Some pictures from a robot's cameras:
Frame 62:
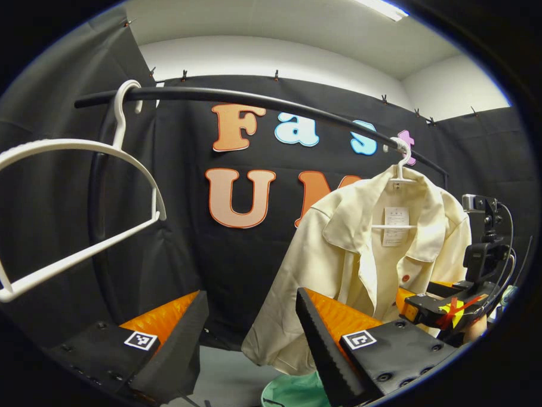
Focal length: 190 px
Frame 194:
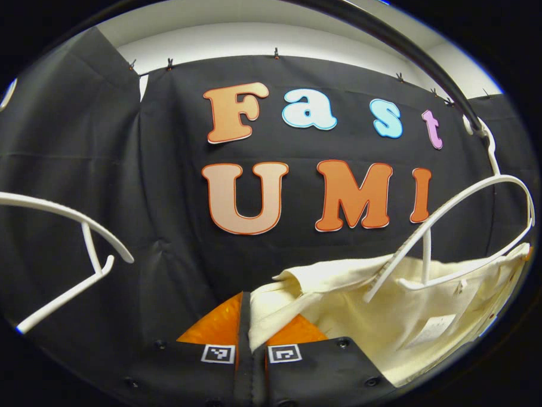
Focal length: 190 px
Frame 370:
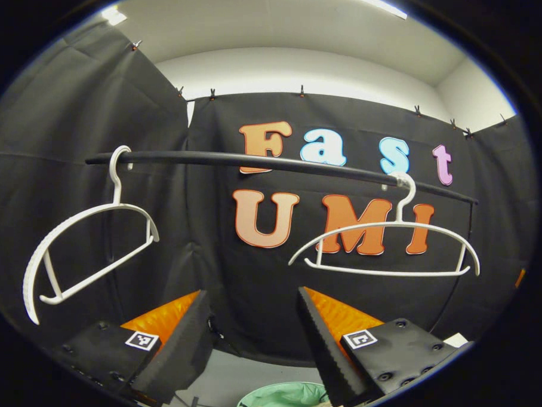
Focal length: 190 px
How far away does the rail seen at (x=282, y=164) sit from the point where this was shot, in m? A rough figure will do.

0.24

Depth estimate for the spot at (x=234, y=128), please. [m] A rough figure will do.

1.03

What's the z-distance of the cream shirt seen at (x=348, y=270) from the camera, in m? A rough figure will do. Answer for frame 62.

0.30

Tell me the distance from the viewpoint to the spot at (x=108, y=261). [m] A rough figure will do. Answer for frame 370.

0.44

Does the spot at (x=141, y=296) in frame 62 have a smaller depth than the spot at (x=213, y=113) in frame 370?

yes

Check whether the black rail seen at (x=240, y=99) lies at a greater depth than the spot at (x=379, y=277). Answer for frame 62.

no

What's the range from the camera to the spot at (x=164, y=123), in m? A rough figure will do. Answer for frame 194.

0.71

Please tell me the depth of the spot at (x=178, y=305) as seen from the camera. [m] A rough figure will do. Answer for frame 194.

0.70

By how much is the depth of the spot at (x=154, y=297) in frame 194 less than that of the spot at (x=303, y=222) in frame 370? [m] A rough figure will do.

0.33

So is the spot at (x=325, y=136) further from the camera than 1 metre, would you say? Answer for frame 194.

no

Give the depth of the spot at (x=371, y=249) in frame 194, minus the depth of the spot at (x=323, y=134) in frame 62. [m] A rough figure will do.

-0.19

